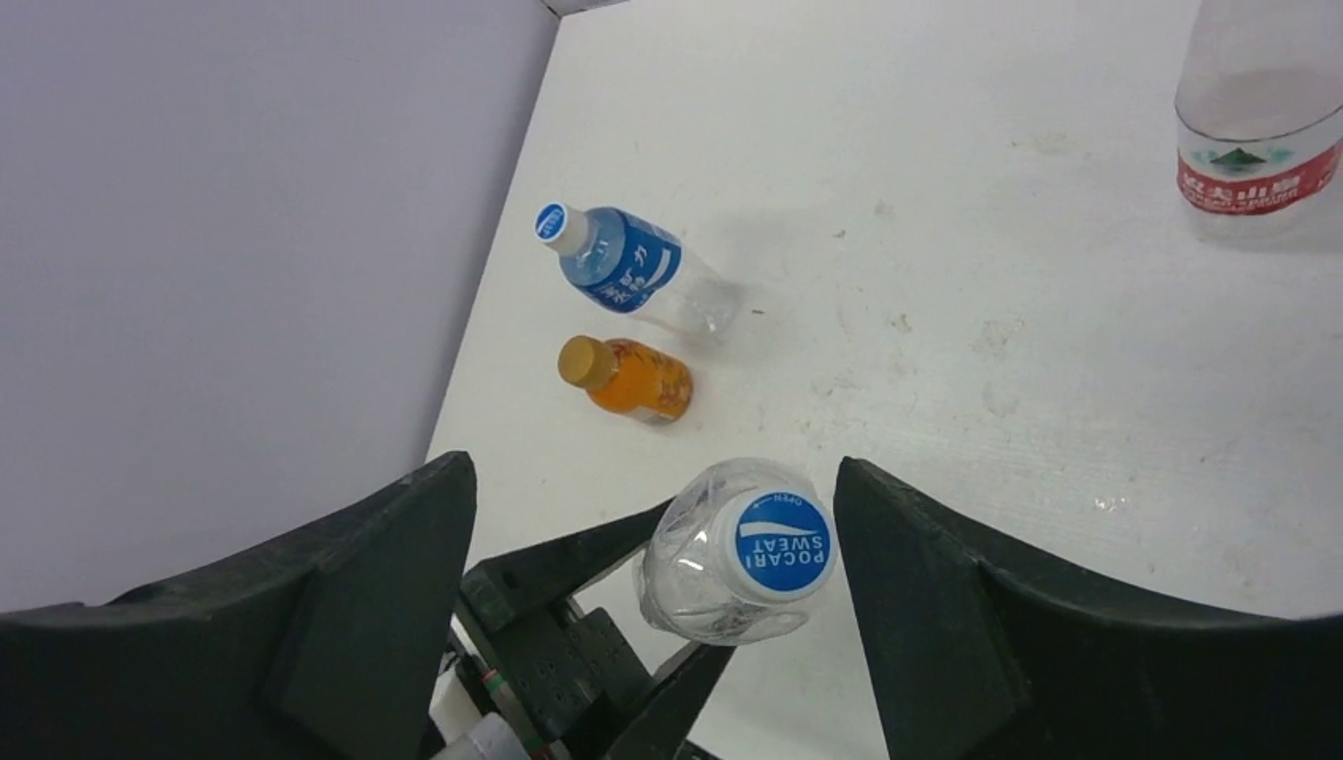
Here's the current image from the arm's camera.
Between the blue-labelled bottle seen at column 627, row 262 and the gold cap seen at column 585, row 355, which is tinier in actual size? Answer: The gold cap.
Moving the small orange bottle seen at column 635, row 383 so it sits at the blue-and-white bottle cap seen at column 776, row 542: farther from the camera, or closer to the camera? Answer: Closer.
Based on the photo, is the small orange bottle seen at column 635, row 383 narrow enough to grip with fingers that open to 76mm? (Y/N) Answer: Y.
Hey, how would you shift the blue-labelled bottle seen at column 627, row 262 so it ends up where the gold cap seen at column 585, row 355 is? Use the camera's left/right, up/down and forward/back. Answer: Left 36mm / down 64mm / forward 50mm.
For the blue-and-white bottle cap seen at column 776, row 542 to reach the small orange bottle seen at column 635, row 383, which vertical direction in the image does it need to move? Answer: Up.
